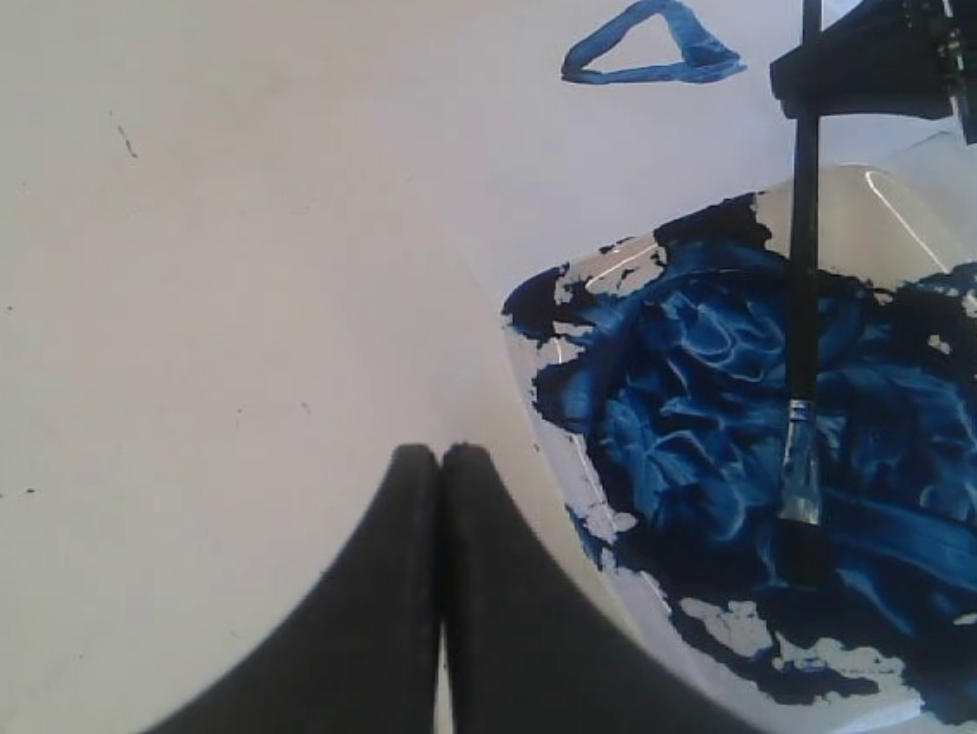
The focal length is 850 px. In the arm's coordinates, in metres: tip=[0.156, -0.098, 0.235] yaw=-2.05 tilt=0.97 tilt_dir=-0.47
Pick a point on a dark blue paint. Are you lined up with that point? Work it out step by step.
Dark blue paint: pixel (674, 392)
Spot straight below the gripper: below the image
Offset right in the image ≈ 0.109 m
Offset up in the image ≈ 0.138 m
Image right, in the arm's axes = (cos(yaw), sin(yaw)) = (cos(-2.05), sin(-2.05)) = (-0.461, -0.887)
Image up, in the arm's axes = (-sin(yaw), cos(yaw)) = (0.887, -0.461)
Move = offset right × image right + offset up × image up = 0.109 × (-0.461, -0.887) + 0.138 × (0.887, -0.461) = (0.072, -0.160) m
Goal = tip + move = (0.156, -0.098) + (0.072, -0.160) = (0.228, -0.258) m
Length of the move = √(0.072² + (-0.160)²) = 0.175 m
Lined up (within 0.02 m)? 0.175 ≥ 0.02, so no
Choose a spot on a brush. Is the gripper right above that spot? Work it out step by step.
Brush: pixel (803, 553)
Spot straight below the gripper: below the image
Offset right in the image ≈ 0.148 m
Offset up in the image ≈ 0.067 m
Image right, in the arm's axes = (cos(yaw), sin(yaw)) = (cos(-2.05), sin(-2.05)) = (-0.461, -0.887)
Image up, in the arm's axes = (-sin(yaw), cos(yaw)) = (0.887, -0.461)
Move = offset right × image right + offset up × image up = 0.148 × (-0.461, -0.887) + 0.067 × (0.887, -0.461) = (-0.009, -0.162) m
Goal = tip + move = (0.156, -0.098) + (-0.009, -0.162) = (0.147, -0.260) m
Length of the move = √((-0.009)² + (-0.162)²) = 0.162 m
Lined up (within 0.02 m)? 0.162 ≥ 0.02, so no
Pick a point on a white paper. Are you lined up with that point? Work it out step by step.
White paper: pixel (539, 168)
Spot straight below the gripper: below the image
Offset right in the image ≈ 0.060 m
Offset up in the image ≈ 0.281 m
Image right, in the arm's axes = (cos(yaw), sin(yaw)) = (cos(-2.05), sin(-2.05)) = (-0.461, -0.887)
Image up, in the arm's axes = (-sin(yaw), cos(yaw)) = (0.887, -0.461)
Move = offset right × image right + offset up × image up = 0.060 × (-0.461, -0.887) + 0.281 × (0.887, -0.461) = (0.222, -0.183) m
Goal = tip + move = (0.156, -0.098) + (0.222, -0.183) = (0.378, -0.281) m
Length of the move = √(0.222² + (-0.183)²) = 0.288 m
Lined up (within 0.02 m)? 0.288 ≥ 0.02, so no
